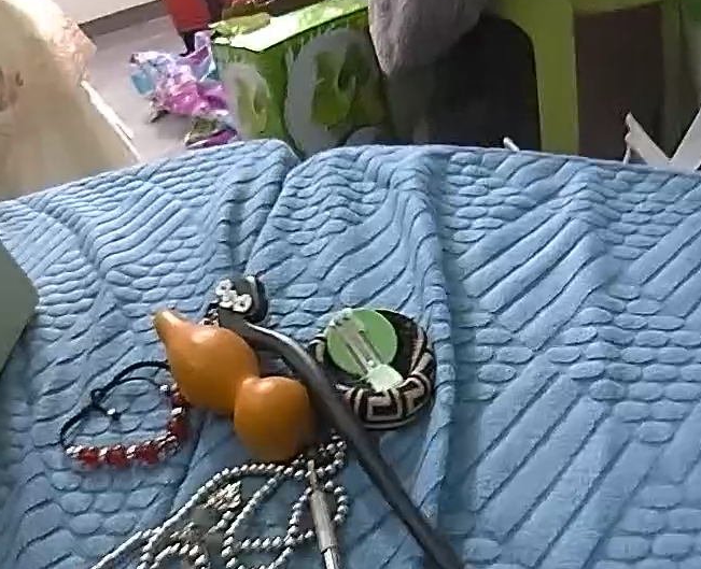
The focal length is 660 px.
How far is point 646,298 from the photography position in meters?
0.250

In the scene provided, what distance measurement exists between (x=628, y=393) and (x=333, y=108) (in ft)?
2.068

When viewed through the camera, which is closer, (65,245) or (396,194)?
(396,194)

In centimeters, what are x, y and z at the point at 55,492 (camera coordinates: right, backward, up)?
(-11.1, -22.1, -7.4)

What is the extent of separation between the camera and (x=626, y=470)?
0.195 m

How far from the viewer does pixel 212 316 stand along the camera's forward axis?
26.4cm

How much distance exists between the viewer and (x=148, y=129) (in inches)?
55.22

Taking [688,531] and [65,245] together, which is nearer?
[688,531]

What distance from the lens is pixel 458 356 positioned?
24.0cm

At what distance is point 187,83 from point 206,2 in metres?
0.348

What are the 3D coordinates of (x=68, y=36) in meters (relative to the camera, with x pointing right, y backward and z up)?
(-0.341, -0.752, 0.336)

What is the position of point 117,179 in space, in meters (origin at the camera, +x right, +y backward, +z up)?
(-0.142, -0.396, 0.071)

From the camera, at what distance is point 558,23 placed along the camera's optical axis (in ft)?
1.794

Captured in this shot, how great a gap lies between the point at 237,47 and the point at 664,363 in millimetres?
615

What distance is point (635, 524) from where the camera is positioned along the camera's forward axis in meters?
0.181

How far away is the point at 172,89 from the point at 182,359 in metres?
1.208

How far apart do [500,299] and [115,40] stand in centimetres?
215.2

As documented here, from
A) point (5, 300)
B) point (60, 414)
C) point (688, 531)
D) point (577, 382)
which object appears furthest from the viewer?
point (5, 300)

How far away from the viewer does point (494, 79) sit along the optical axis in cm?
68.1

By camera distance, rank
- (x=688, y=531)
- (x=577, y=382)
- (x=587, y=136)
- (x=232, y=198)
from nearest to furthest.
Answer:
(x=688, y=531)
(x=577, y=382)
(x=232, y=198)
(x=587, y=136)

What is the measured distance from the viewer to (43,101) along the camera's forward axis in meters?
0.731

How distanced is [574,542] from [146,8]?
234.8 cm

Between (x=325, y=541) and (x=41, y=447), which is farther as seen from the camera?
(x=41, y=447)
